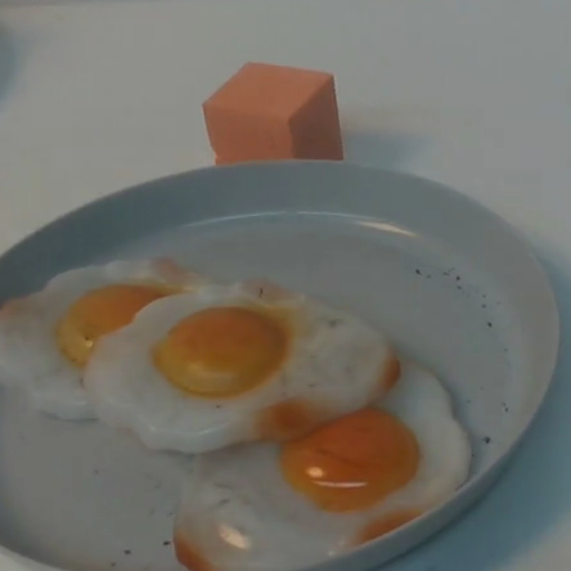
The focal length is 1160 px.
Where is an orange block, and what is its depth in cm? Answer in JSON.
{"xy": [274, 112], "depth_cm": 39.6}
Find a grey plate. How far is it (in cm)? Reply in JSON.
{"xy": [394, 265], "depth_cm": 38.0}
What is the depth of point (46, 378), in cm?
34.3
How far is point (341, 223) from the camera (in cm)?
39.8
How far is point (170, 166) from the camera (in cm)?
44.6
